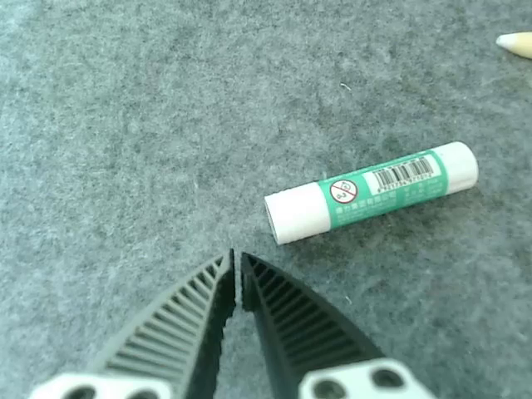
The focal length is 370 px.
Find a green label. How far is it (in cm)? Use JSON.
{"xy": [372, 191], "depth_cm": 13.9}
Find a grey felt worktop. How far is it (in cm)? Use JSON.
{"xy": [125, 125], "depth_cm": 16.7}
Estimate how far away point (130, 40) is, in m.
0.18
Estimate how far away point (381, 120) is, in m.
0.17
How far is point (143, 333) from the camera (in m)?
0.09
